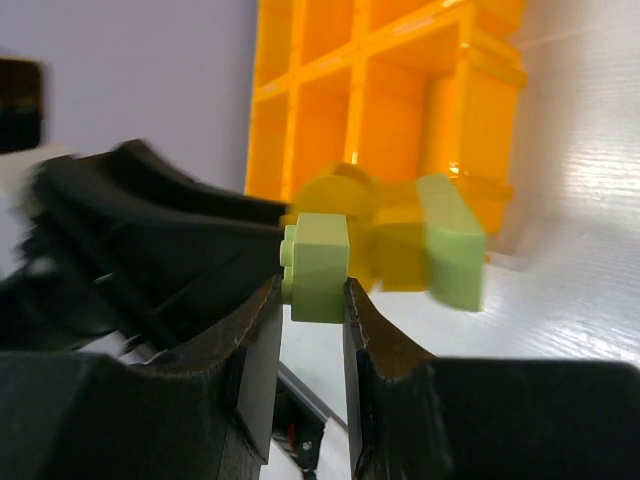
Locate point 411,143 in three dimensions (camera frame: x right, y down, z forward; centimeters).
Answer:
(8.2, -9.3, 38.5)

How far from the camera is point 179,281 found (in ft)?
0.595

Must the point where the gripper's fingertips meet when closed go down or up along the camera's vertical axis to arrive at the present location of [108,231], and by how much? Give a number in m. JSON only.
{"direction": "up", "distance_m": 0.021}

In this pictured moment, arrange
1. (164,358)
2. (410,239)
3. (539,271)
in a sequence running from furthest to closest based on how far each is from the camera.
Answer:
1. (539,271)
2. (410,239)
3. (164,358)

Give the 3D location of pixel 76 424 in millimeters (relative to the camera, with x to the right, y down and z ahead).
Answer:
(-21, 16, 33)

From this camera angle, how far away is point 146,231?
17.2cm

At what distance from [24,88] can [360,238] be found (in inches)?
6.48

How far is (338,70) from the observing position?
388mm

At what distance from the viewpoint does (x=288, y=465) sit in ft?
1.970

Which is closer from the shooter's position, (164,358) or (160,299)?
(164,358)

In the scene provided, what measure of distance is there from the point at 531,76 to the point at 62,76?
0.670m

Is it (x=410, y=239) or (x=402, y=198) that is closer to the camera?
(x=410, y=239)

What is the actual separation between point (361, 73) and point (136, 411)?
0.356 meters

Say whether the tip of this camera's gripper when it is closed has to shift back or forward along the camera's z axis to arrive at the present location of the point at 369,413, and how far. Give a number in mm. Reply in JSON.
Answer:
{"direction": "back", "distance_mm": 97}

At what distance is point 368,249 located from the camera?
169 millimetres

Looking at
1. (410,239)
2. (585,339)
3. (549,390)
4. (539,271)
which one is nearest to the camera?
(549,390)

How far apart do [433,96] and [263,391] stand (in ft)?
1.156

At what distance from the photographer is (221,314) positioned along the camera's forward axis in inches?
7.32

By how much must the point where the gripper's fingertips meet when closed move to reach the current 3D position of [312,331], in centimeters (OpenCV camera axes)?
(-1.6, 11.3, 40.1)

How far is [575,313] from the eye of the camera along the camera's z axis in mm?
273

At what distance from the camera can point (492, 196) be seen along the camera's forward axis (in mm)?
296

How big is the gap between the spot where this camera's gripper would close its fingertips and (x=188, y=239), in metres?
0.065

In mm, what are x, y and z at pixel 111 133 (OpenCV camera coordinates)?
(-369, -178, 664)

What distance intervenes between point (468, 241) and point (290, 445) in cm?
52.5

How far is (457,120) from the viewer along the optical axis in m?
0.268

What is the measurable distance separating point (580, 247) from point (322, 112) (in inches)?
12.14

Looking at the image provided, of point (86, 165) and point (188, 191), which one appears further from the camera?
point (188, 191)
